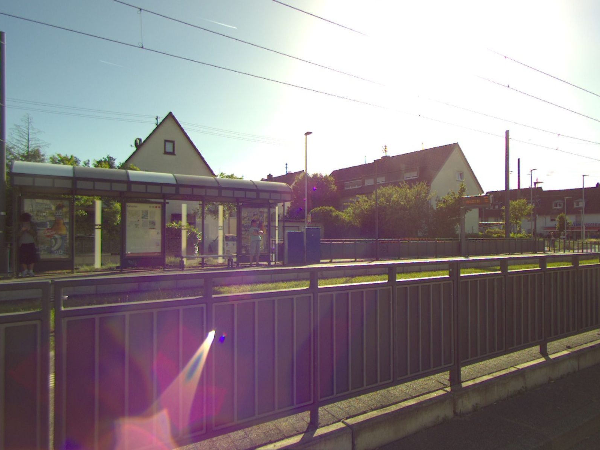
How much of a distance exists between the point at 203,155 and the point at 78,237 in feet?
37.4

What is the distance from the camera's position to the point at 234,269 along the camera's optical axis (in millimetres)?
11122

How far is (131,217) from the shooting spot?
12.1 metres

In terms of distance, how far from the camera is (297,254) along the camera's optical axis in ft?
50.2

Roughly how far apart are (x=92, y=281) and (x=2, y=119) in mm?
13953

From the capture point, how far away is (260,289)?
8704mm

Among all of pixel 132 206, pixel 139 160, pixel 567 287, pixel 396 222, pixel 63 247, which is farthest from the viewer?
pixel 396 222

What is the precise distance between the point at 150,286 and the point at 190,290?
4.54 feet

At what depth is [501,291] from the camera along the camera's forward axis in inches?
140

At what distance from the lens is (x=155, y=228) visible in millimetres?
12534

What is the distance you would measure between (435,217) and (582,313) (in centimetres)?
3216

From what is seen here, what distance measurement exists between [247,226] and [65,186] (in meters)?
5.99

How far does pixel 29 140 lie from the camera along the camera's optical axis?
1018 inches

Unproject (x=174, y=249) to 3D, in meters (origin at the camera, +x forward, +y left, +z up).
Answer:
(22.23, 7.68, -1.44)

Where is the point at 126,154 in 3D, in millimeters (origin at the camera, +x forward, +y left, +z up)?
(25023, 11994, 4679)

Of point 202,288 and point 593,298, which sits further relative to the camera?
point 202,288

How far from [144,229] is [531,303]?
37.5 feet

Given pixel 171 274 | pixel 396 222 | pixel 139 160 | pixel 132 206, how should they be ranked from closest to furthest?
pixel 171 274 < pixel 132 206 < pixel 139 160 < pixel 396 222

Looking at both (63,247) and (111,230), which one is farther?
(111,230)

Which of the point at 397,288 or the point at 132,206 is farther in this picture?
the point at 132,206

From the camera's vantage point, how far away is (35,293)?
24.9 feet

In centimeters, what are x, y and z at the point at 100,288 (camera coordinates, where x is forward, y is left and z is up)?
(921, 508, -154)

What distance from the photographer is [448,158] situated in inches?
1757
